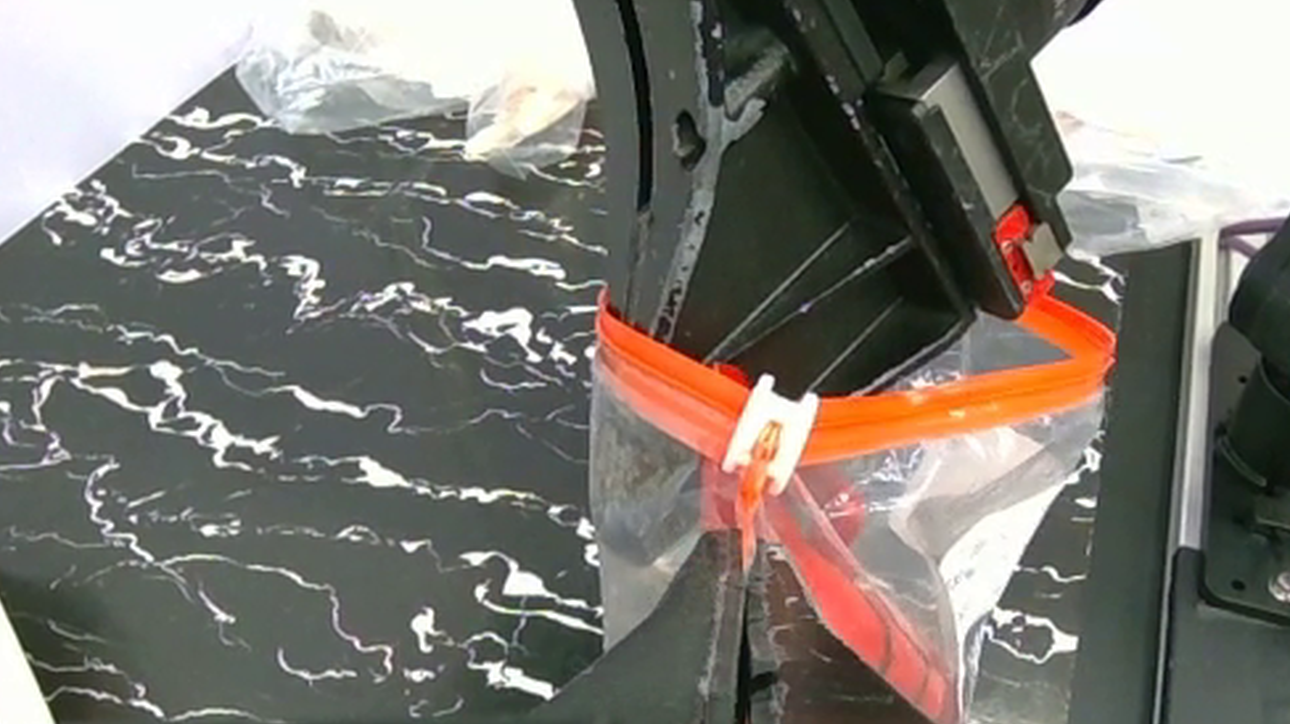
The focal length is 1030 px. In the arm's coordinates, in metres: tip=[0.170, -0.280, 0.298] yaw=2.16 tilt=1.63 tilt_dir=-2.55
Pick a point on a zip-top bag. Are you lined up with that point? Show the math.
Zip-top bag: pixel (971, 561)
Spot straight below the gripper: below the image
Error right in the image ≈ 0.039 m
Error up in the image ≈ 0.027 m
Image right, in the arm's axes = (cos(yaw), sin(yaw)) = (cos(2.16), sin(2.16)) = (-0.556, 0.831)
Image up, in the arm's axes = (-sin(yaw), cos(yaw)) = (-0.831, -0.556)
Move = error right · image right + error up · image up = 0.039 · (-0.556, 0.831) + 0.027 · (-0.831, -0.556) = (-0.044, 0.017) m
New position = tip + move = (0.170, -0.280) + (-0.044, 0.017) = (0.126, -0.263) m
Distance to move = √((-0.044)² + 0.017²) = 0.047 m
Lined up (within 0.02 m)? 0.047 ≥ 0.02, so no
